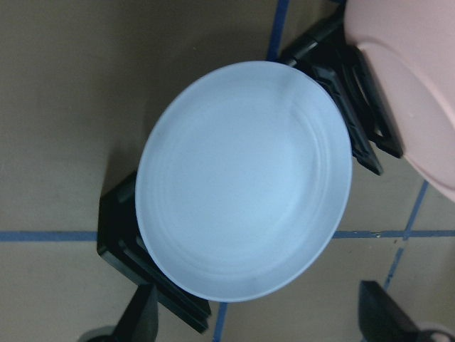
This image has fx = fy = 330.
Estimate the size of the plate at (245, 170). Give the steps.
Real size ≈ 19.3 cm
Opposite edges: (175, 283), (311, 79)
Size in the image = sqrt((311 - 175)^2 + (283 - 79)^2) = 245 px
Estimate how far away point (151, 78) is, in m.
0.265
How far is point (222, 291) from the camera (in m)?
0.288
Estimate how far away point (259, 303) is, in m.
0.402
